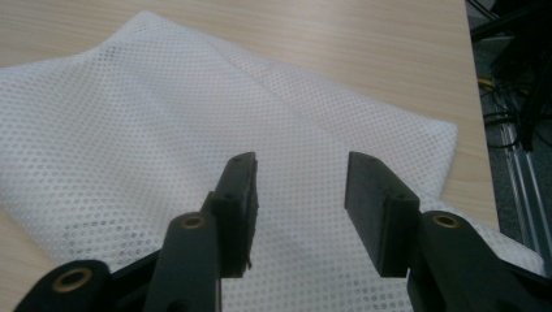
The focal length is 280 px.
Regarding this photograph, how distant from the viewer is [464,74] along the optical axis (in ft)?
0.83

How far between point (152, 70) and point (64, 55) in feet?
0.30

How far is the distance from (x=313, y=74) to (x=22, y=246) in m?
0.24

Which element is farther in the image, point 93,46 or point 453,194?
point 93,46

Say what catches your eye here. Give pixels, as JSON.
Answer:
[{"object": "white mesh fabric bag", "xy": [162, 150]}]

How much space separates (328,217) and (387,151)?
0.07 m

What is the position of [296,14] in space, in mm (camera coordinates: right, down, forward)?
(21, -142, 283)

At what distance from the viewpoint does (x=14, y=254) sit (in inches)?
6.64

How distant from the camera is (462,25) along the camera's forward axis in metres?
0.28

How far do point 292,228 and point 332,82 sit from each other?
0.13m

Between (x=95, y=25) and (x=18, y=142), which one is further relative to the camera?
(x=95, y=25)

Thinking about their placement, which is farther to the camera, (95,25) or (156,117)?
(95,25)

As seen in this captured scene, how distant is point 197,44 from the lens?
10.10 inches

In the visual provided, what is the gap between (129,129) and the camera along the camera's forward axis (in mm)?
208

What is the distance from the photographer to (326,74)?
0.814 ft

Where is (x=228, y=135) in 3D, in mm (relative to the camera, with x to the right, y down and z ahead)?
(-35, -15, 211)

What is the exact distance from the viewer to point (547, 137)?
1.02 m

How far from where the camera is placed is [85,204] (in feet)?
0.60
